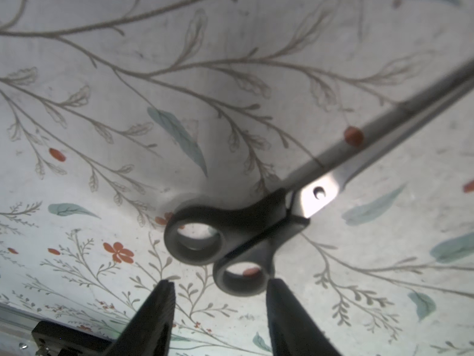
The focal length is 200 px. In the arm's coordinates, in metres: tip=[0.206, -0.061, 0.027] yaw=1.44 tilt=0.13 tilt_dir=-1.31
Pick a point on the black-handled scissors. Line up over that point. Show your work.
Black-handled scissors: at (251, 230)
Going straight down, the gripper lands at: (220, 275)
Offset right in the image: about 0.014 m
Offset up in the image: about 0.027 m
Image right, in the arm's axes = (cos(yaw), sin(yaw)) = (cos(1.44), sin(1.44)) = (0.130, 0.991)
Image up, in the arm's axes = (-sin(yaw), cos(yaw)) = (-0.991, 0.130)
Move = offset right * image right + offset up * image up = 0.014 * (0.130, 0.991) + 0.027 * (-0.991, 0.130) = (-0.025, 0.017) m
Target = tip + move = (0.206, -0.061) + (-0.025, 0.017) = (0.181, -0.044) m
Distance to move = sqrt((-0.025)^2 + 0.017^2) = 0.030 m
Lined up to begin with (within 0.02 m)? 0.030 >= 0.02, so no
